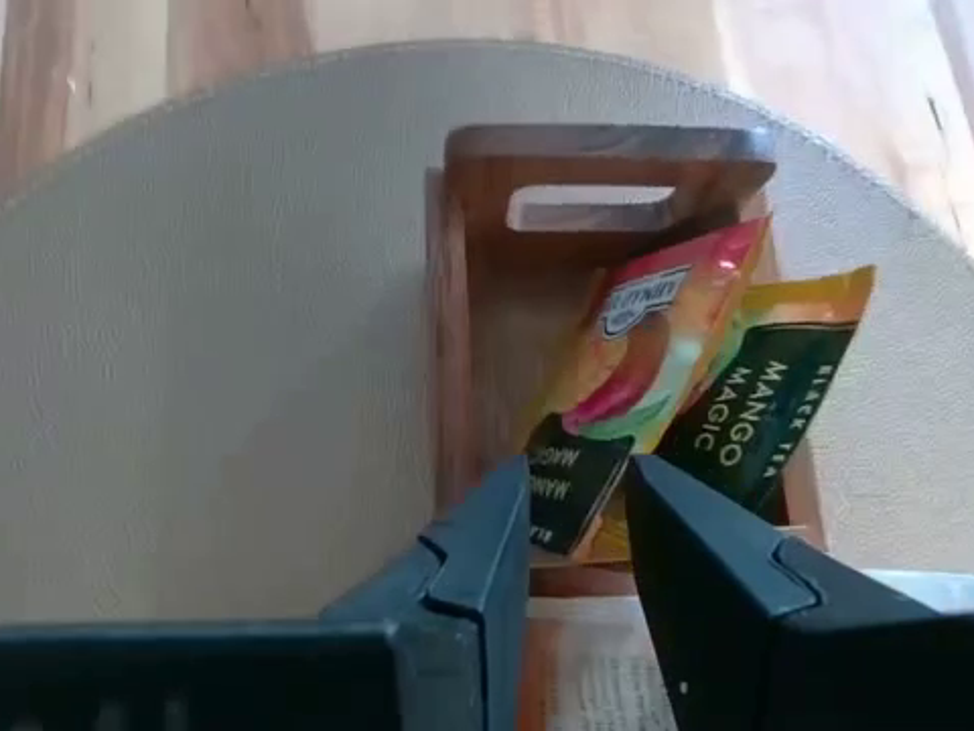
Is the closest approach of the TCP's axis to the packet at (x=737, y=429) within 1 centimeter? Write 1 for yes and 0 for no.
0
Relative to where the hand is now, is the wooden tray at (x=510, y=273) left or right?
left
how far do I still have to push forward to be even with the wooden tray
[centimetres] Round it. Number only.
8
